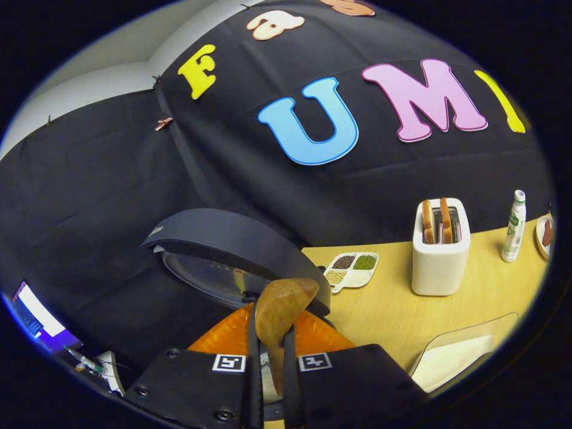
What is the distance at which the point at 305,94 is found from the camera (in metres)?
0.552

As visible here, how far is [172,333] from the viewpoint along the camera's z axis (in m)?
0.820

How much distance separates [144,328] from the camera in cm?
69.9

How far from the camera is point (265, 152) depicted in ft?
2.403

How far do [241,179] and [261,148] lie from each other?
176 mm

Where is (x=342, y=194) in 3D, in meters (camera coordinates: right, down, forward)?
(0.216, -0.086, 0.698)

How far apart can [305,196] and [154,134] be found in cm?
86.6

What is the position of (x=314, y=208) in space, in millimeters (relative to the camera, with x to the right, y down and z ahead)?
(116, -28, 756)

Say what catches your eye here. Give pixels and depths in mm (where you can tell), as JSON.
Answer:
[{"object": "lid", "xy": [232, 250], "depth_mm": 130}, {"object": "small bottle", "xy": [513, 226]}, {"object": "white toaster", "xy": [440, 262]}, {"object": "wooden spoon", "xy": [277, 313], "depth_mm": 92}, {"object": "plate", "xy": [545, 235]}]

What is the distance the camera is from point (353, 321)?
1.218ft

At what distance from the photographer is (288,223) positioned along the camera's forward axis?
2.632 ft

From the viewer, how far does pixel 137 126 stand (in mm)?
665

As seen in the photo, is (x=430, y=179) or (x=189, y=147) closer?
(x=430, y=179)

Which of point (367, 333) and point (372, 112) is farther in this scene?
point (372, 112)

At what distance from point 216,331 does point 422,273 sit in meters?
0.415

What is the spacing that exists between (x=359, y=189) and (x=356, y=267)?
31.4 cm

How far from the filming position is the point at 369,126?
0.533 meters

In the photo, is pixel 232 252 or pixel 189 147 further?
pixel 189 147
